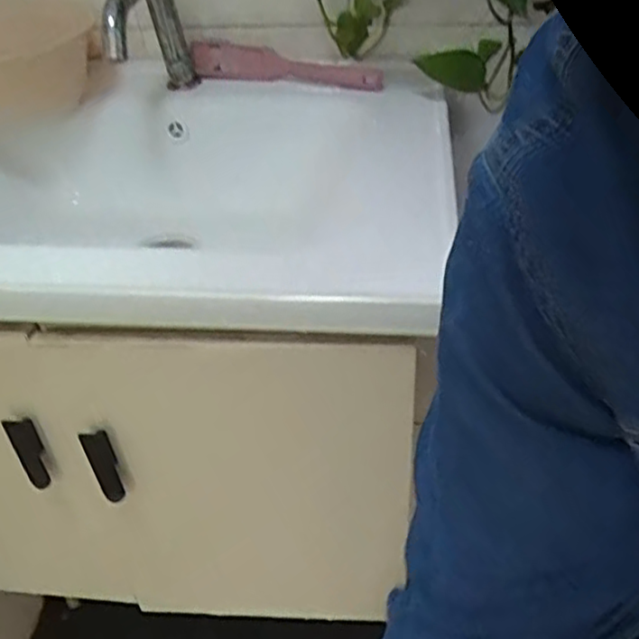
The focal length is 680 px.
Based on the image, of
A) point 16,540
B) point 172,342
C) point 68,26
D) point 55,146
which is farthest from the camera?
point 55,146

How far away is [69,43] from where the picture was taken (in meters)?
0.682

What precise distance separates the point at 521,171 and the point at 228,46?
59.6 centimetres

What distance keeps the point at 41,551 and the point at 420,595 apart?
53.9cm

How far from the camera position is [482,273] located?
25.4 cm

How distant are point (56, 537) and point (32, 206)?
15.82 inches

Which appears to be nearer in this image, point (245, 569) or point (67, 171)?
point (245, 569)

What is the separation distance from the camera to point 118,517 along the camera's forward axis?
675 mm

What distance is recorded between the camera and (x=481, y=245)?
25.1cm

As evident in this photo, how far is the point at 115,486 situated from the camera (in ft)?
1.892

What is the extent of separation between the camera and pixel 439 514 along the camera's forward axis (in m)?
0.316

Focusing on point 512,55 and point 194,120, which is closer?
point 512,55

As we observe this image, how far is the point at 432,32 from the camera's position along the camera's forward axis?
0.730 meters

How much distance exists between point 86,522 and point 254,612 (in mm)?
209

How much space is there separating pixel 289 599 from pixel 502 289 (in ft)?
1.934

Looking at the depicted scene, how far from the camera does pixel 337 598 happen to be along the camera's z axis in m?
0.744

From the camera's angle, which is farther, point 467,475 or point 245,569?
point 245,569

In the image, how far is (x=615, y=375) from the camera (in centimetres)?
22.4

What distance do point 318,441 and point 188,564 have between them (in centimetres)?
18.7

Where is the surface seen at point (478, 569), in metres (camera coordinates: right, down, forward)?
(0.069, 0.108, 0.295)

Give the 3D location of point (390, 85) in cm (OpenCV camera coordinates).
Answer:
(7.7, -25.4, 74.0)

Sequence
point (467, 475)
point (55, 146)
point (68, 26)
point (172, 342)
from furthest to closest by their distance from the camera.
point (55, 146) → point (68, 26) → point (172, 342) → point (467, 475)

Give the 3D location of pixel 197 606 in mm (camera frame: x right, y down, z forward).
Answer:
(-134, 314, 745)
